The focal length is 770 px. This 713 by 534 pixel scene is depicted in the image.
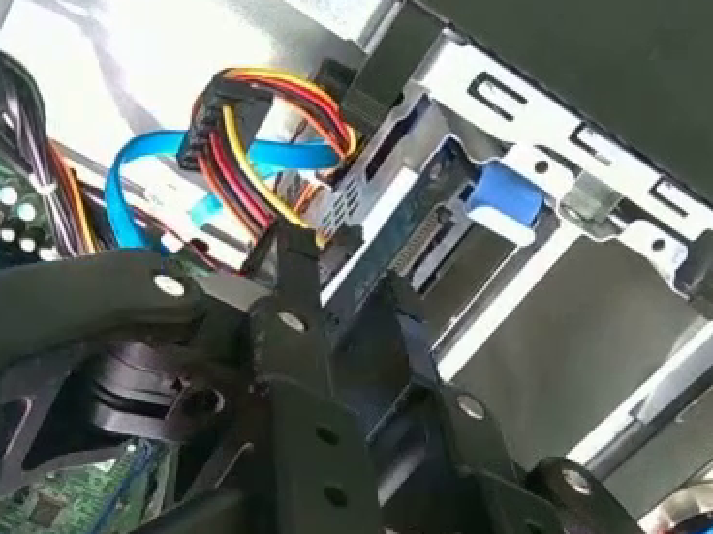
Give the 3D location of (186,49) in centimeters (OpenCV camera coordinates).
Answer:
(-7.0, -8.9, 31.8)

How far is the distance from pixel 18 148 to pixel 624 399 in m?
0.205

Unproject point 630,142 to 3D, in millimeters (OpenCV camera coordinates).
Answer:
(54, -24, 161)

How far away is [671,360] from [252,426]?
0.136 m

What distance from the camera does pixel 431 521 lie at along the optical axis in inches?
4.13

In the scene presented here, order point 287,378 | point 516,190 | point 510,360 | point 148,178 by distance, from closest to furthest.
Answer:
point 287,378
point 516,190
point 148,178
point 510,360

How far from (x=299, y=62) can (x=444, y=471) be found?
0.807 feet

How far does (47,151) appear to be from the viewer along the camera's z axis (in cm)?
26.1

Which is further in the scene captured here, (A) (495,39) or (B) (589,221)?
(B) (589,221)

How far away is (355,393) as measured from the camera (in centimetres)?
13.6

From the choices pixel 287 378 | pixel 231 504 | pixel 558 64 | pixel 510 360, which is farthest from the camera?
pixel 510 360

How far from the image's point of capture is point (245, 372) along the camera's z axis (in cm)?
10.4

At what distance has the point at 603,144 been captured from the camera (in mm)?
165

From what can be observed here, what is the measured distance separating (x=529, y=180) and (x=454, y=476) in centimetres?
9.7

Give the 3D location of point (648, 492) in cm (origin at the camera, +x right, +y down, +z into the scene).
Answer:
(7.7, 6.0, 20.5)

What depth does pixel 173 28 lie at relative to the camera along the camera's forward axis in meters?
0.313

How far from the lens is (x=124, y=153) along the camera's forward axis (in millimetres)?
193

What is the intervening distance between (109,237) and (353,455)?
21.7 centimetres

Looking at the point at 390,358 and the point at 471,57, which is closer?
the point at 390,358

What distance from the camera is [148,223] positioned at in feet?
0.929

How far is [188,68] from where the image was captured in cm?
32.1

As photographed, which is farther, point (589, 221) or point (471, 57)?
point (589, 221)

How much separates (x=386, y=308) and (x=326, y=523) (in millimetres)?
74
